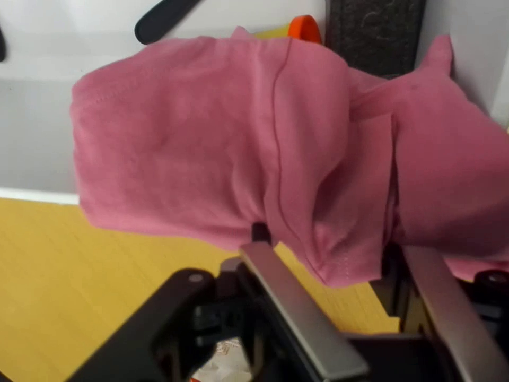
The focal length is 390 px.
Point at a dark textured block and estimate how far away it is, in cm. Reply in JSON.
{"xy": [376, 32], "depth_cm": 22.9}
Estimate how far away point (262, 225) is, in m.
0.147
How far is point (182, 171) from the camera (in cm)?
15.6
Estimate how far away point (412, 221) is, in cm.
13.3
